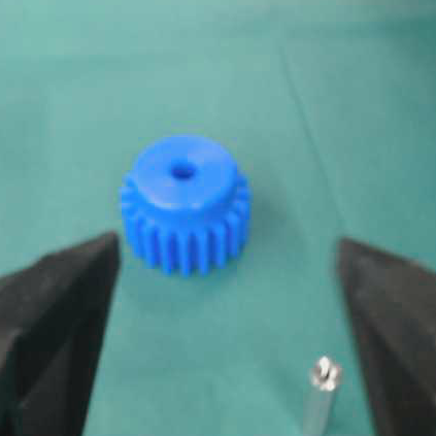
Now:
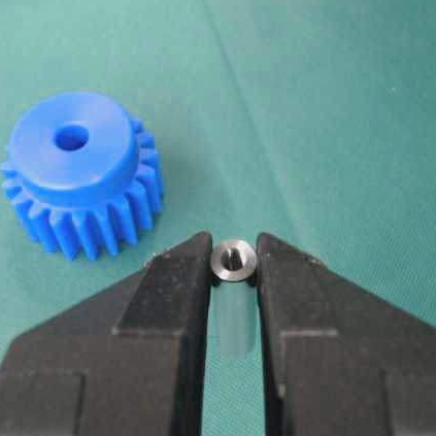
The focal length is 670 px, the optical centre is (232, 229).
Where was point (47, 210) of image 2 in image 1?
[157, 228]
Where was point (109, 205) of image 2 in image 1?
[209, 229]
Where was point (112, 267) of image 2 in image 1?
[200, 285]
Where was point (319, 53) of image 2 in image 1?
[387, 128]
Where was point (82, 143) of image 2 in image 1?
[192, 174]
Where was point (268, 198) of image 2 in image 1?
[338, 241]
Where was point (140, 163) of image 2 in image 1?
[236, 197]
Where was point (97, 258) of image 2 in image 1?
[190, 275]
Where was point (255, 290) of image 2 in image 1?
moved
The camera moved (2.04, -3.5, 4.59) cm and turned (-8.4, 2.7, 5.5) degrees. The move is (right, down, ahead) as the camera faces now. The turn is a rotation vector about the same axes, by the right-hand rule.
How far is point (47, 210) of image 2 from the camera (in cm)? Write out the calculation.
Same point in image 1: (157, 228)
Lens distortion: small
Corrected for the turn = (157, 228) rotated by (8.4, -2.7, -5.5) degrees = (119, 138)
Disparity in x = 119 - 47 = 72 px
Pixels from centre = 119 - 232 = -113 px
Depth = (focal length · move right - pixels from centre · move ahead) / disparity = (670 · 2.04 - (-113) · 4.59) / 72 = (1366.8 - (-518.67)) / 72 = 1885.47 / 72 = 26.2 cm
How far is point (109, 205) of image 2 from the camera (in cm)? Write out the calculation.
Same point in image 1: (209, 229)
Lens distortion: small
Corrected for the turn = (209, 229) rotated by (8.4, -2.7, -5.5) degrees = (172, 134)
Disparity in y = 134 - 205 = -71 px
Pixels from centre = 134 - 229 = -95 px
Depth = (focal length · move down - pixels from centre · move ahead) / disparity = (670 · (-3.5) - (-95) · 4.59) / (-71) = (-2345 - (-436.05)) / (-71) = -1908.95 / (-71) = 26.9 cm
